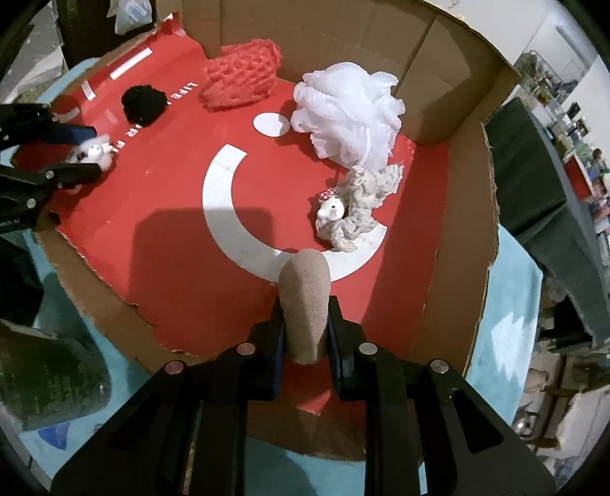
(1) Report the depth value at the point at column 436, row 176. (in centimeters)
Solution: 17 cm
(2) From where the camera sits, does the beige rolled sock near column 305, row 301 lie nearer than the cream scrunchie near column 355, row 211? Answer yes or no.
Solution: Yes
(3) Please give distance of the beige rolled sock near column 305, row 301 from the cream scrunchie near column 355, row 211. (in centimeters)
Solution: 6 cm
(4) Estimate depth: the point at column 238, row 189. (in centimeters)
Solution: 15 cm
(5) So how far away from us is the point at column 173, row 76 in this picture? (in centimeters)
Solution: 19 cm
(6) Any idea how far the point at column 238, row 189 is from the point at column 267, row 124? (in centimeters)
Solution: 7 cm
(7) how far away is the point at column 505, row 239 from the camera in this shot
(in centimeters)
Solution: 19 cm
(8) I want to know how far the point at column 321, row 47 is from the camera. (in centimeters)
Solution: 16 cm
